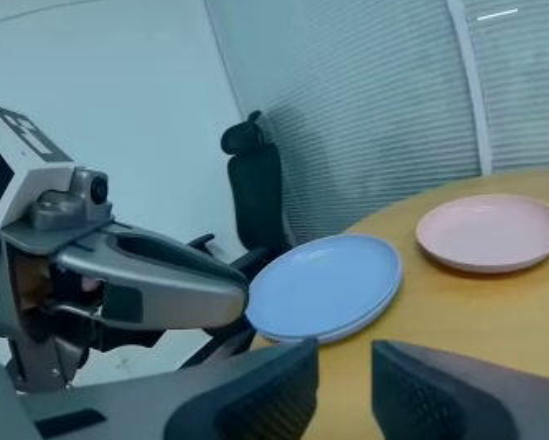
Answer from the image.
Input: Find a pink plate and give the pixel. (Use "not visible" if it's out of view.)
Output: column 490, row 231
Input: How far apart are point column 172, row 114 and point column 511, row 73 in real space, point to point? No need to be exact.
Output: about 67 inches
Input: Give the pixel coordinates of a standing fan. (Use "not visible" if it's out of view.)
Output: not visible
